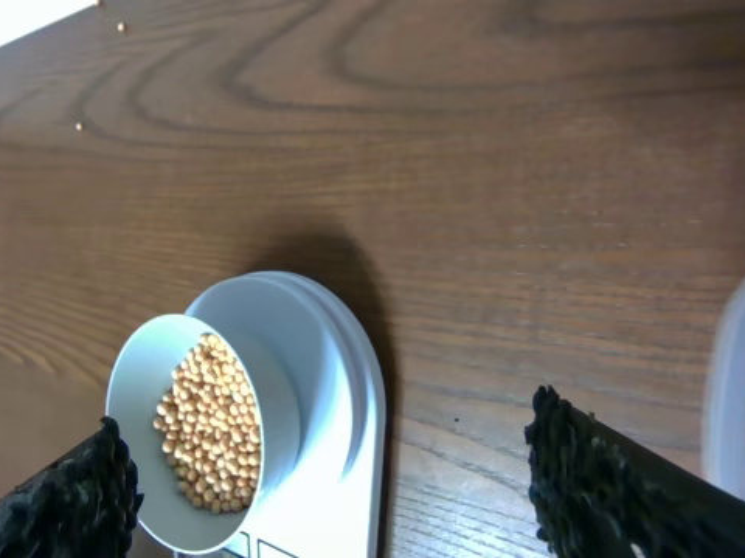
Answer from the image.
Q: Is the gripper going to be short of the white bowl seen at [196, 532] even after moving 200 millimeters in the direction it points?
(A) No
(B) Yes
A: A
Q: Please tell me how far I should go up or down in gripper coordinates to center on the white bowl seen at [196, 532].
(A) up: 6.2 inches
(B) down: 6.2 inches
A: B
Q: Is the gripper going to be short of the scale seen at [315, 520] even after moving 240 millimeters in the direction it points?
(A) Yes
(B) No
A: B
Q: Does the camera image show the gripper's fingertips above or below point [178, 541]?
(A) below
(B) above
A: B
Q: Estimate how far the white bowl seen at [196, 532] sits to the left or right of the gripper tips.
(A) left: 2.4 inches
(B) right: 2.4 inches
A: A
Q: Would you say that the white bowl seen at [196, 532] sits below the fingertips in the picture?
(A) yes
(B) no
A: A
